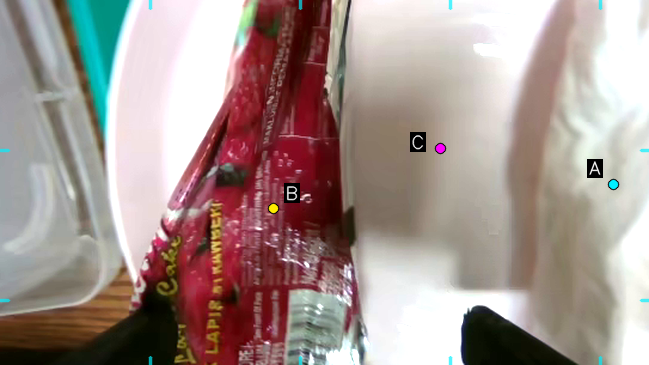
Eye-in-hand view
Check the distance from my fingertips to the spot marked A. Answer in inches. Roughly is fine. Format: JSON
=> {"answer_in": 3}
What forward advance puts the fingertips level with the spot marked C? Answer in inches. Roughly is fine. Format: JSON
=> {"answer_in": 1}
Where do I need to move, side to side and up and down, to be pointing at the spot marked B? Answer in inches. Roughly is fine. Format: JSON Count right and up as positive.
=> {"right_in": 0, "up_in": 1}
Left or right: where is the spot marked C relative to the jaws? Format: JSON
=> {"answer": "right"}
